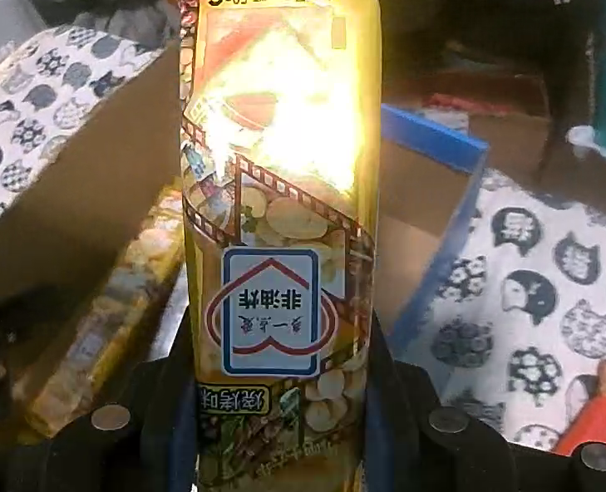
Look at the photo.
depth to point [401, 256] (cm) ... 35.0
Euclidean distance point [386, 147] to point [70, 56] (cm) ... 40.5
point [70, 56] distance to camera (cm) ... 50.7
